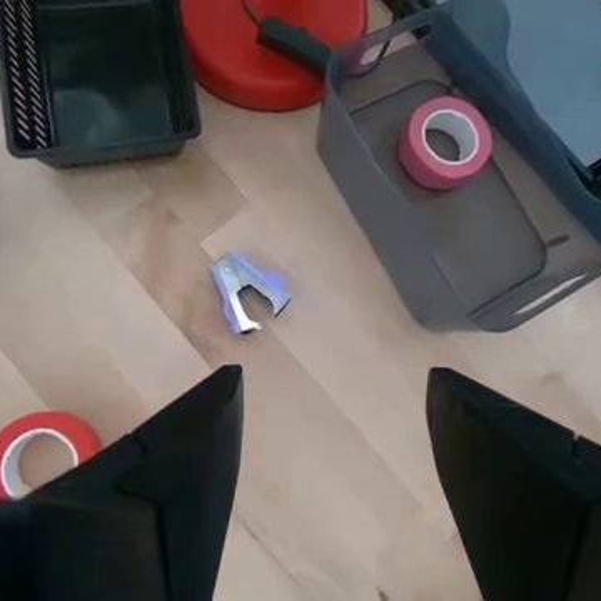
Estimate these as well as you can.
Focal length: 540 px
**Question:** Quick one: lateral offset from the jaws to the grey bin at pixel (493,267)?
**Answer:** Right: 14.0 cm

**Question:** How far is the pink tape roll at pixel (446,142) from my fingertips?
**Answer:** 34.1 cm

**Question:** The silver stapler remover at pixel (239,274) right of the gripper? Yes or no?
**Answer:** No

**Question:** If we only count the gripper's forward direction, how far is the silver stapler remover at pixel (239,274) from the fingertips?
**Answer:** 24.7 cm

